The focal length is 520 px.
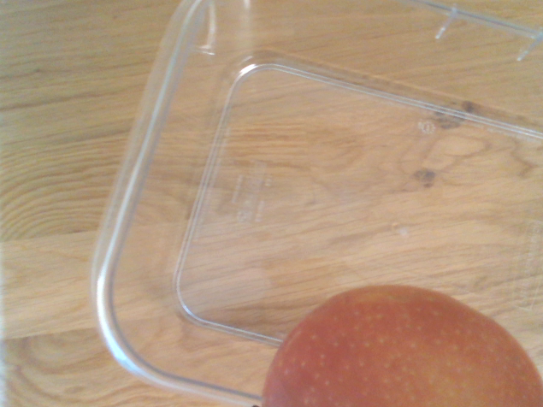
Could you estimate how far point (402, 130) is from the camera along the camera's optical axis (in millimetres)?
305

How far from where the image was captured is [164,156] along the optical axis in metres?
0.29

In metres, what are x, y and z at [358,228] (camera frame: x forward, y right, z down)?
(0.298, 0.050, 0.015)

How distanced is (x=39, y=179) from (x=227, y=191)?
0.337 feet

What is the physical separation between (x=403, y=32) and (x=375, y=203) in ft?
0.34

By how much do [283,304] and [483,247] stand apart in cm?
12.0

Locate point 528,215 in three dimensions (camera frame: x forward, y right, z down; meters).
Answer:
(0.305, 0.150, 0.007)

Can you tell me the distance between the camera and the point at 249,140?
0.985ft

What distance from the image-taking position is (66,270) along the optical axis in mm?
285

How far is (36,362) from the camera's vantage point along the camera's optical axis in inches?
11.05

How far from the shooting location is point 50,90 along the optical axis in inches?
11.48

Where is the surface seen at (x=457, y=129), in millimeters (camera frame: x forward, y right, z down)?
(307, 110, -44)

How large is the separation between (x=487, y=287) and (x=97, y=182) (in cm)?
22.9

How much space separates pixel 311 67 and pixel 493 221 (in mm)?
139

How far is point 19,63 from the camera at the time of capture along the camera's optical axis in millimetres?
292

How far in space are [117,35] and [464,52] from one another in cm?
20.3

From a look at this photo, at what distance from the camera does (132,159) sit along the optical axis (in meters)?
0.29

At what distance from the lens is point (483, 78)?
31.2 centimetres
